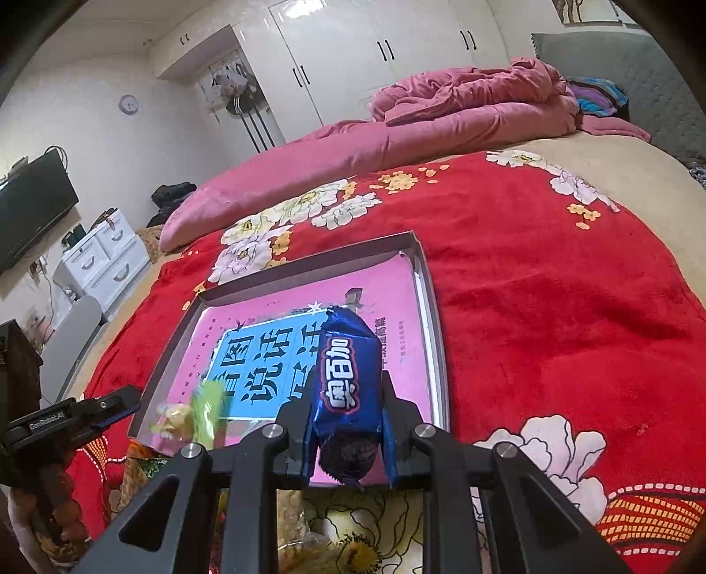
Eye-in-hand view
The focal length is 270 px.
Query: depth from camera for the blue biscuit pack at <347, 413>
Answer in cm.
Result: about 8 centimetres
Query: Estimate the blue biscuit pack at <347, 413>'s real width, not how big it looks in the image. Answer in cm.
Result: about 2 centimetres
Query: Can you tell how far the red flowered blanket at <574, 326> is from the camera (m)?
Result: about 0.15 metres
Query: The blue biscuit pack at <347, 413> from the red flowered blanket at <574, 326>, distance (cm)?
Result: about 19 centimetres
